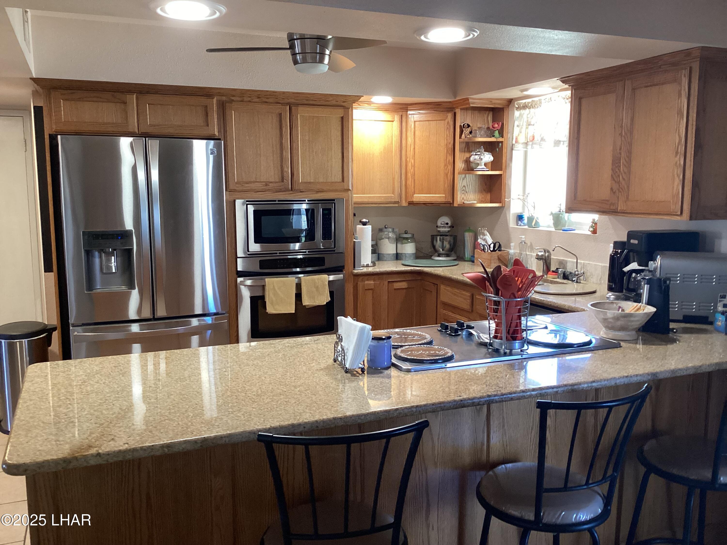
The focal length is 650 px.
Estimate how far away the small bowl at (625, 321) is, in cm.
253.5
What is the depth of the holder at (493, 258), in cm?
476.4
